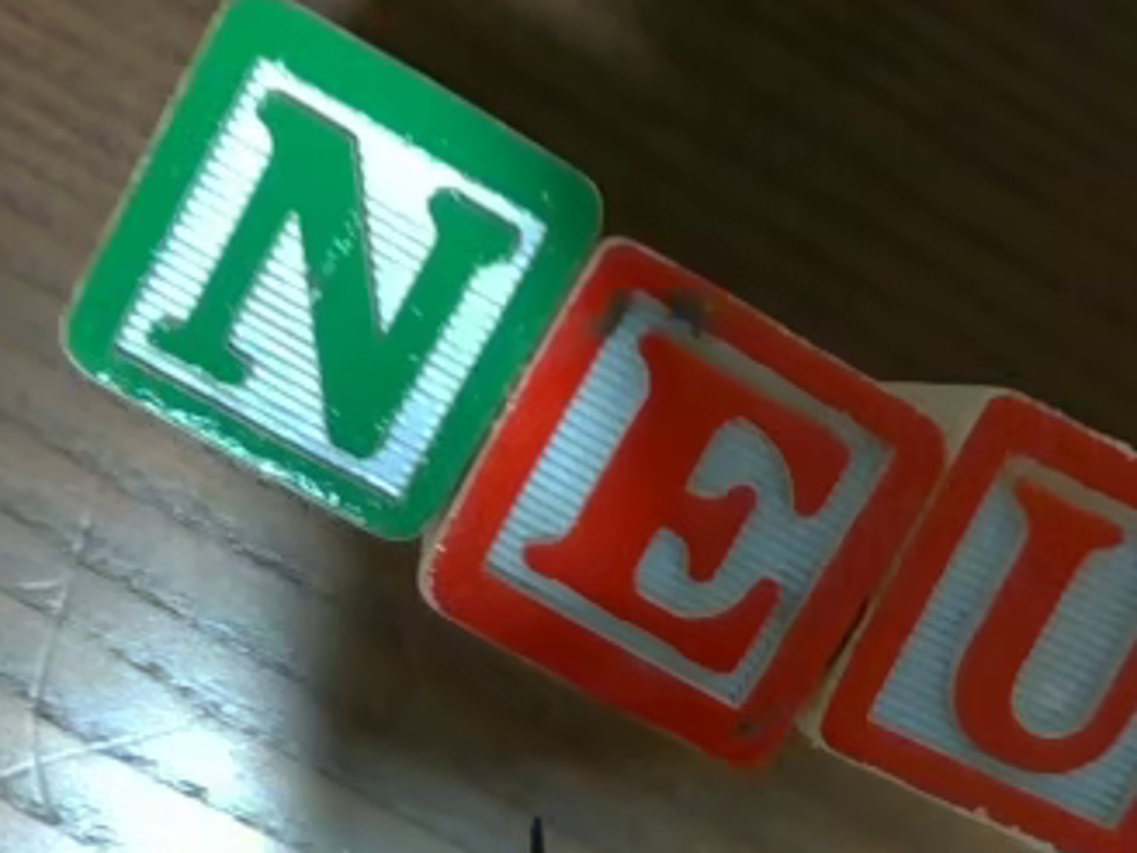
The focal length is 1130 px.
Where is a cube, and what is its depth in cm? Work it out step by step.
Pixel: (348, 237)
Opposite edges: (143, 162), (517, 374)
Apparent size = √((517 - 143)² + (374 - 162)²) = 430 px
True size ≈ 2.9 cm
Depth = focal length × true size / apparent size = 1130 × 2.9 / 430 = 7.6 cm
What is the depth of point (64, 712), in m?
0.11
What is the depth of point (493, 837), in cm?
11.8
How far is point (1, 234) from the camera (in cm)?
10.5
